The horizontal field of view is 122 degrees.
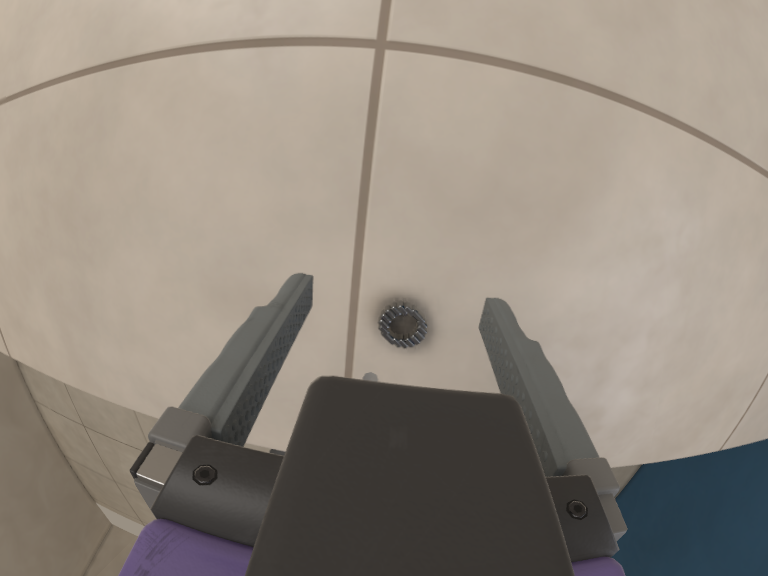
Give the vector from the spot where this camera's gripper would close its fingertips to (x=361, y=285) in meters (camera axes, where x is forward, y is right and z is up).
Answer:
(0.112, -0.024, 0.009)

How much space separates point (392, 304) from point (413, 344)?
0.123ft

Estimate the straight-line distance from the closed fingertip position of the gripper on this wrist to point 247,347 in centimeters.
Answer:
8.1

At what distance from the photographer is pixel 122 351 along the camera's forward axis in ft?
1.08

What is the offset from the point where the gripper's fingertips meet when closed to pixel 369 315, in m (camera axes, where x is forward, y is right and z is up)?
(0.122, -0.018, -0.016)

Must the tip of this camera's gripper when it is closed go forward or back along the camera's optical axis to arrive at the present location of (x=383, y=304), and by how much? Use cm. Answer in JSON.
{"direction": "forward", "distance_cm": 11.8}

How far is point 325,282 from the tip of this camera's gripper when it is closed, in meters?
0.12

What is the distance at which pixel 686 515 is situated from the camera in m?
1.01

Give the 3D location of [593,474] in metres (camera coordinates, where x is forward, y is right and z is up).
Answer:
(0.068, 0.050, -0.045)

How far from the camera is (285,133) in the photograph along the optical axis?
236mm

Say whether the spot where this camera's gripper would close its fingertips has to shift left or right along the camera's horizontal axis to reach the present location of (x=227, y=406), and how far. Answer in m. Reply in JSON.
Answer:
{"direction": "left", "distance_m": 0.046}

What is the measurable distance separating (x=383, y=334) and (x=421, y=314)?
0.03 m

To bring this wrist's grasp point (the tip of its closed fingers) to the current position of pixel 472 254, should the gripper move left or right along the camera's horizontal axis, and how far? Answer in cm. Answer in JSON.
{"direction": "right", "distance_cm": 6.0}

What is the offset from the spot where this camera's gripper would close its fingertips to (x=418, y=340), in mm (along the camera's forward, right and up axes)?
(112, 20, -35)

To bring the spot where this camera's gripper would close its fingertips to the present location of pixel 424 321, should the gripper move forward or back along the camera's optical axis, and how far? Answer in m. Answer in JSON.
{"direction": "forward", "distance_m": 0.105}

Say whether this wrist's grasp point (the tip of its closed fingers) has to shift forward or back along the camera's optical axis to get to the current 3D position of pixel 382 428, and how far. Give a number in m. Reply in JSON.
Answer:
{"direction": "back", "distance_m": 0.127}

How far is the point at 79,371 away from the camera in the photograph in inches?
13.93

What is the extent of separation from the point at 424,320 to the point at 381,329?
0.112 ft

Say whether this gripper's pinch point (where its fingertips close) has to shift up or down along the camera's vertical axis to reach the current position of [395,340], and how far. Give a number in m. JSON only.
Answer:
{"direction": "down", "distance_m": 0.035}

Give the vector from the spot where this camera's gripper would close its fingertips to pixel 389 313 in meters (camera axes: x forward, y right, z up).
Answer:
(0.104, -0.003, -0.013)
